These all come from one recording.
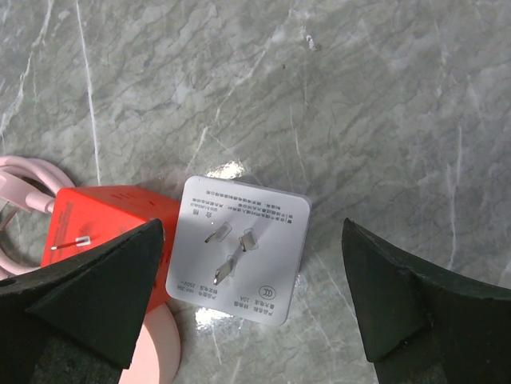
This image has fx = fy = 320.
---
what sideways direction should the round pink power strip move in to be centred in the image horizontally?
Right
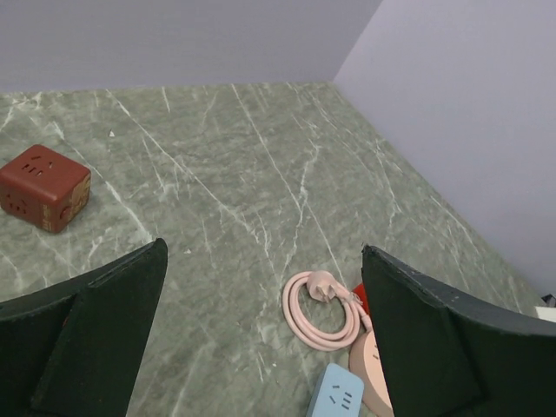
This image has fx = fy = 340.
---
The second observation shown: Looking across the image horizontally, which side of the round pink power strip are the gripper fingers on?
Left
